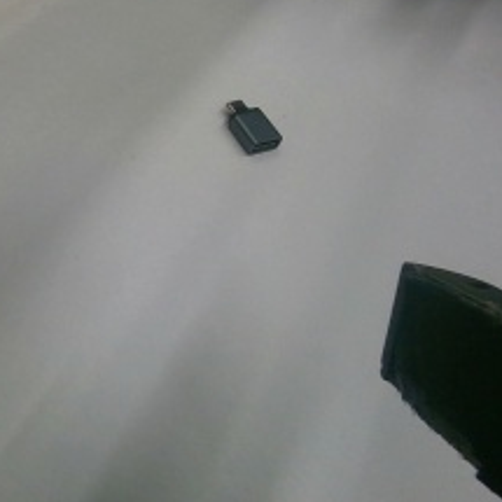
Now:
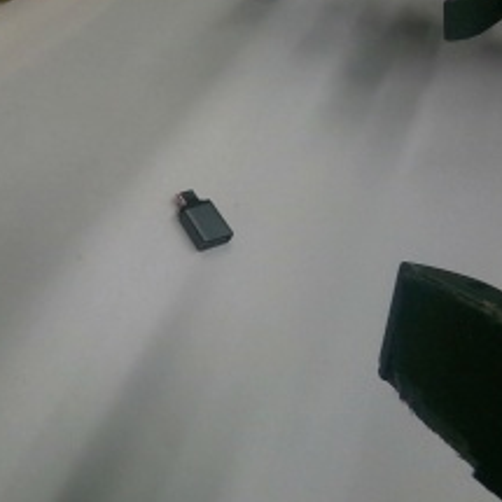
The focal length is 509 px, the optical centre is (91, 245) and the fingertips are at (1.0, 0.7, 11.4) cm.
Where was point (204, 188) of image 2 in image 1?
[253, 96]
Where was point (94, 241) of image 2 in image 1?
[147, 144]
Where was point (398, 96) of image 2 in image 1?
[448, 11]
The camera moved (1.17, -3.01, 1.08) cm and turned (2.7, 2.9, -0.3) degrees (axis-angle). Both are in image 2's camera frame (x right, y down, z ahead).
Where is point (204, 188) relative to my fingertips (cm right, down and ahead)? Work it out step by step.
Same point in image 1: (253, 96)
Lens distortion: small
Without the rotation = (253, 96) rotated by (-2.7, -2.9, 0.3) degrees = (224, 124)
Parallax in y = 124 - 188 = -64 px
Pixels from centre = 124 - 245 = -121 px
Depth = (focal length * move down - pixels from centre * move ahead) / parallax = (509 * (-3.01) - (-121) * 1.08) / (-64) = (-1532.09 - (-130.68)) / (-64) = -1401.41 / (-64) = 21.9 cm
Right of the camera = (x - centre x) * depth / focal length = (204 - 91) * 21.9 / 509 = 4.9 cm
Down from the camera = (y - centre y) * depth / focal length = (188 - 245) * 21.9 / 509 = -2.5 cm
From the fingertips = (right, down, depth) - fingertips = (4.9, -2.5, 21.9) - (1.0, 0.7, 11.4) = (3.9, -3.2, 10.5) cm
Between the fingers? no
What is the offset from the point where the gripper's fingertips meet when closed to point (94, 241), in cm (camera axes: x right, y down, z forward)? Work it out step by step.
Same point in image 1: (147, 144)
Lens distortion: small
Without the rotation = (147, 144) rotated by (-2.7, -2.9, 0.3) degrees = (121, 169)
Parallax in y = 169 - 241 = -72 px
Pixels from centre = 169 - 245 = -76 px
Depth = (focal length * move down - pixels from centre * move ahead) / parallax = (509 * (-3.01) - (-76) * 1.08) / (-72) = (-1532.09 - (-82.08)) / (-72) = -1450.01 / (-72) = 20.1 cm
Right of the camera = (x - centre x) * depth / focal length = (94 - 91) * 20.1 / 509 = 0.1 cm
Down from the camera = (y - centre y) * depth / focal length = (241 - 245) * 20.1 / 509 = -0.2 cm
From the fingertips = (right, down, depth) - fingertips = (0.1, -0.2, 20.1) - (1.0, 0.7, 11.4) = (-0.9, -0.9, 8.7) cm
Between the fingers? no
